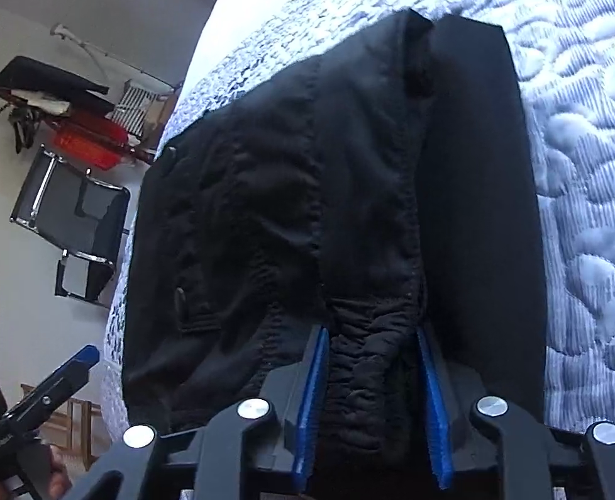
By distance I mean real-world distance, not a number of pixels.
Q: What is the distance between the point at (444, 322) and the point at (611, 194), measured point to point?
A: around 8.4 cm
Q: Tell me the distance between the camera and the point at (444, 322).
A: around 9.9 cm
Q: For the point at (410, 264) and the point at (280, 172), which is farther from the camera?
A: the point at (280, 172)
Q: In this picture, how far from the camera is the point at (611, 194)?
A: around 10.8 cm
Q: Is the point at (363, 39) more in the foreground than the point at (174, 213)? (Y/N)
A: Y
Q: How far off is the point at (174, 213) from the point at (410, 264)?
A: around 15.0 cm
Q: Distance of the point at (341, 12) from the lens?
A: around 35.9 cm
